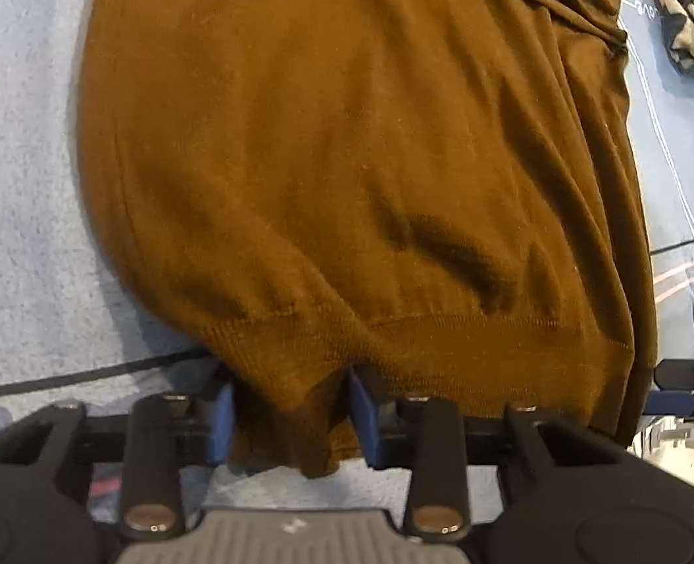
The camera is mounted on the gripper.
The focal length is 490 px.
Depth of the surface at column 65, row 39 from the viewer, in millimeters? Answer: 133 mm
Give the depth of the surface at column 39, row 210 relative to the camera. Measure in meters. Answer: 0.126 m
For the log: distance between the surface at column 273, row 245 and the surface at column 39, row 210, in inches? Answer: 2.9 in
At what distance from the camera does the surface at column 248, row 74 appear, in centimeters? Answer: 16.8 cm
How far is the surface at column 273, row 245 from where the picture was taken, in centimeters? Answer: 14.7 cm
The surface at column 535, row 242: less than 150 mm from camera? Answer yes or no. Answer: No
